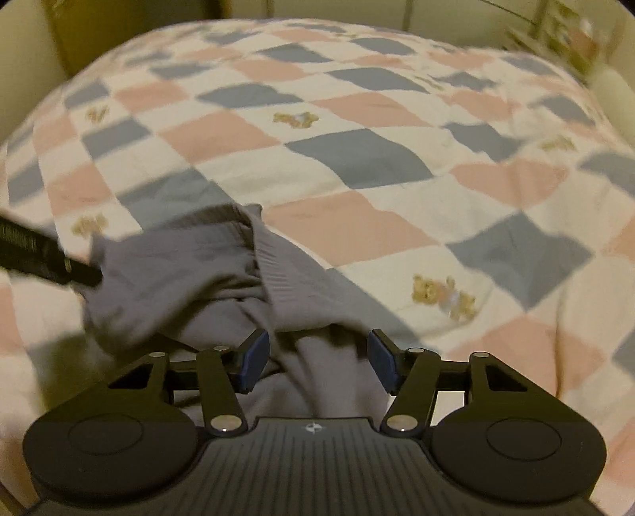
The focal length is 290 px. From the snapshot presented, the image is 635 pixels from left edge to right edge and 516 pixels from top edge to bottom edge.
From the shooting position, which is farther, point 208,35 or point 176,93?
point 208,35

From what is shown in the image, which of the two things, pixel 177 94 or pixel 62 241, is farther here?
pixel 177 94

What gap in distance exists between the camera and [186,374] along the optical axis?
0.271 feet

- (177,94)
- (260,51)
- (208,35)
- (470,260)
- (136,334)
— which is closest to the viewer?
(136,334)

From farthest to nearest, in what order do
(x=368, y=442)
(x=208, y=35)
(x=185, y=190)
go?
(x=208, y=35) → (x=185, y=190) → (x=368, y=442)

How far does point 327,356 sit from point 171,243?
19.0 centimetres

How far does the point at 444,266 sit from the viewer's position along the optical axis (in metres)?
0.31

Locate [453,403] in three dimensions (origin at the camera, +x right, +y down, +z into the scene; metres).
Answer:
(0.120, 0.115, 0.213)

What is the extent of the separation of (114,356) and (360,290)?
0.25 meters

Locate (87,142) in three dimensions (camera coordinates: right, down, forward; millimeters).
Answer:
(-483, -269, 452)

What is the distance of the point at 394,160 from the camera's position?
0.41 m

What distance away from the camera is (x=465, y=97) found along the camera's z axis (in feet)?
1.73

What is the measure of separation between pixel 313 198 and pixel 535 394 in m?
0.34

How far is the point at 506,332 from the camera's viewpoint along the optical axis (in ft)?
0.89

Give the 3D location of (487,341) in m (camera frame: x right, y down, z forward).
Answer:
(0.187, 0.078, 0.269)

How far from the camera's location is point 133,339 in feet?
0.70

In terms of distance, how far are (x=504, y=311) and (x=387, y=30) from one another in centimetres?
106.1

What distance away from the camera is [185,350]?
0.24m

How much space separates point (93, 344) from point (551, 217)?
0.59 meters

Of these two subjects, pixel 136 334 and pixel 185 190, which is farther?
pixel 185 190

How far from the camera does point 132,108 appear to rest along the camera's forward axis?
1.640 ft

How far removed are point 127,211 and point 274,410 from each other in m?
0.34

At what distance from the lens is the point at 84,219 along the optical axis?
35.8cm
